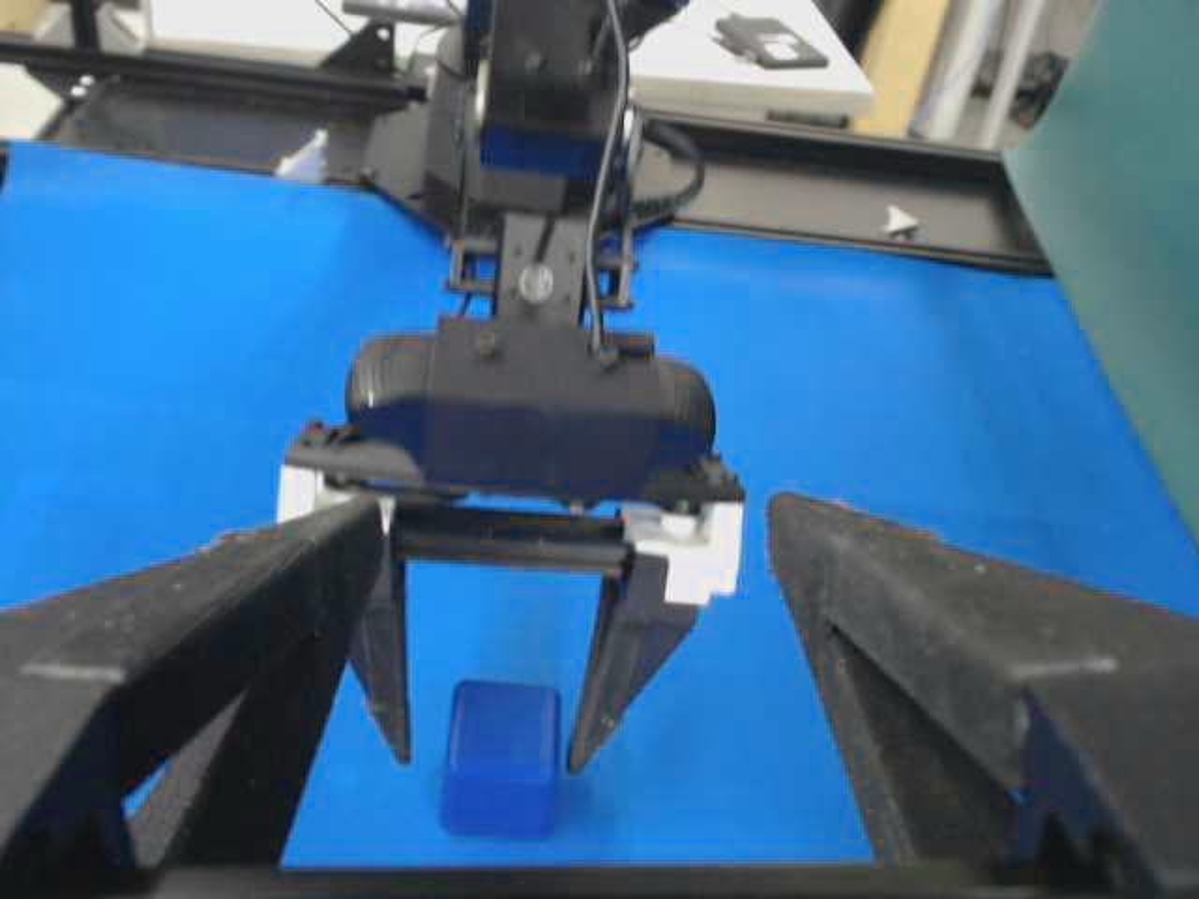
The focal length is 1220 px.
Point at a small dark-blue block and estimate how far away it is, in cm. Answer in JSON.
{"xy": [501, 757], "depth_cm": 41.1}
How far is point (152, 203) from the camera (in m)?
0.72
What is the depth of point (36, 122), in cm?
78.2
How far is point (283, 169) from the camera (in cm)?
77.6
